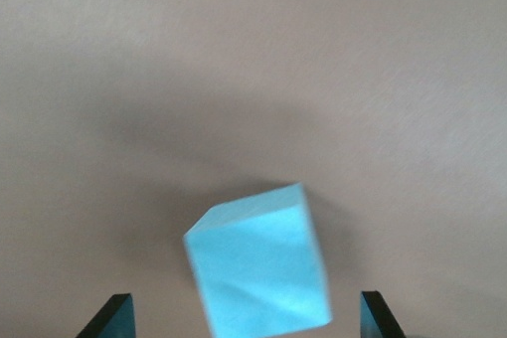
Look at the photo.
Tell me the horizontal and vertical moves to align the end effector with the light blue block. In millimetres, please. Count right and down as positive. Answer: 1, -14
